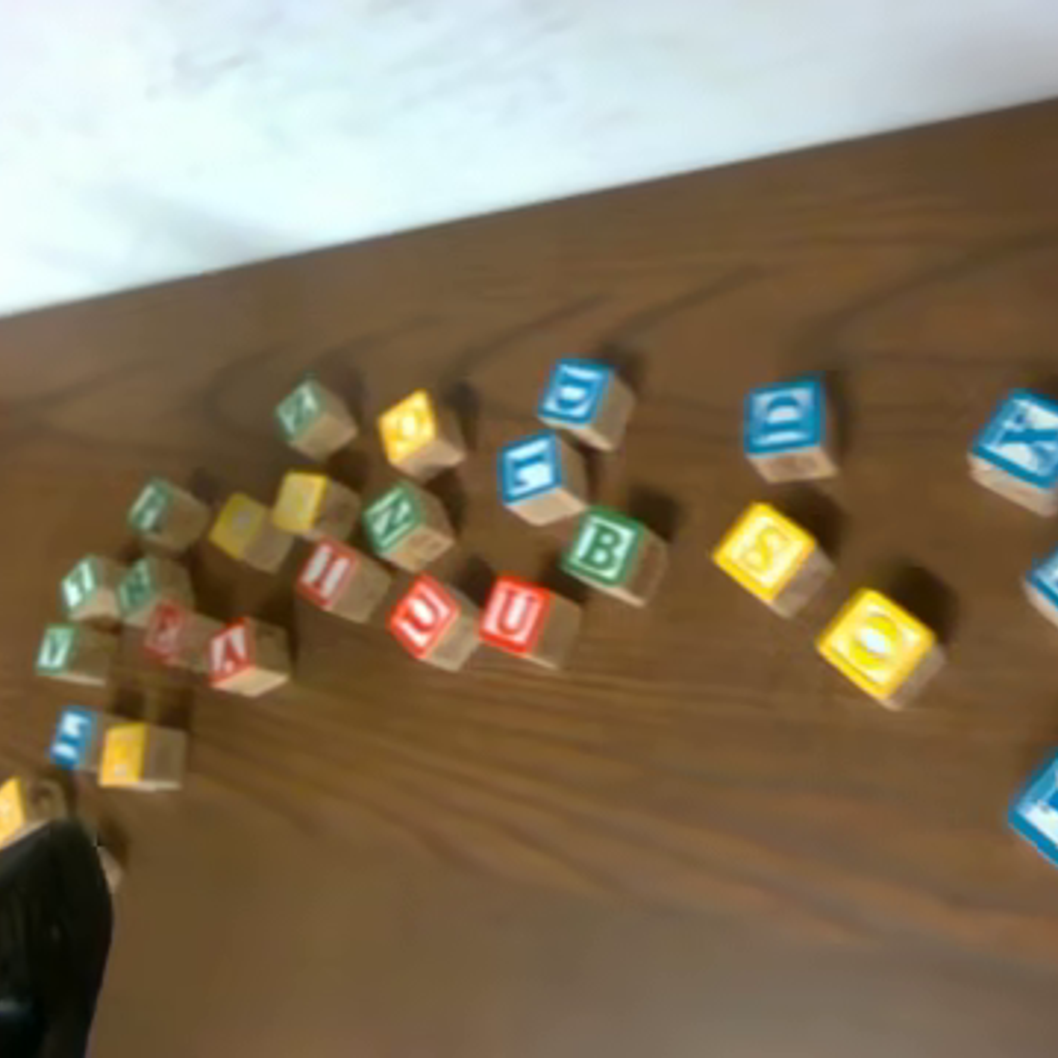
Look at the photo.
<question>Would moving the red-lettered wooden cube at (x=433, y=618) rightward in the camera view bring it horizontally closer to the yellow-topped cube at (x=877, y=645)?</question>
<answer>Yes</answer>
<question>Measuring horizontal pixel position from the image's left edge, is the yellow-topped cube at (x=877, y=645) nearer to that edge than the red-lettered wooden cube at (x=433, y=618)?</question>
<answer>No</answer>
